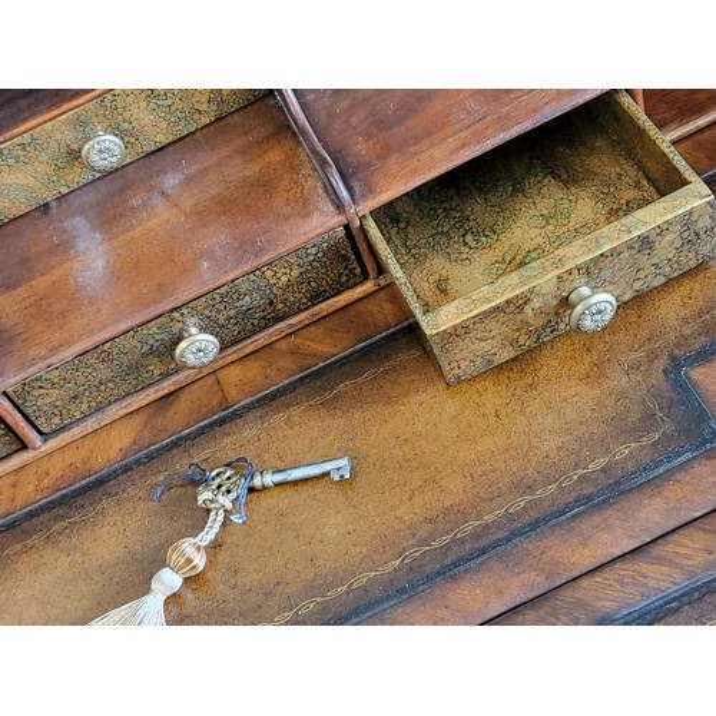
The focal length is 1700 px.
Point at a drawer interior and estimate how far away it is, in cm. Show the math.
Location: (526, 199)
Opposite edges: (397, 259), (658, 142)
Span in the image = sqrt((658 - 397)^2 + (259 - 142)^2) = 286 px
True span ≈ 15.7 cm
Depth = focal length * true span / span in the image = 1700 * 15.7 / 286 = 93.3 cm
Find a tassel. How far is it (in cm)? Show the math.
Location: (186, 547)
Opposite edges: (131, 625), (247, 460)
Span in the image = sqrt((247 - 131)^2 + (625 - 460)^2) = 202 px
True span ≈ 10.3 cm
Depth = focal length * true span / span in the image = 1700 * 10.3 / 202 = 86.7 cm
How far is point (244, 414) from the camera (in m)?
0.924
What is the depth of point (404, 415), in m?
0.902
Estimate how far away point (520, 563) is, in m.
0.850
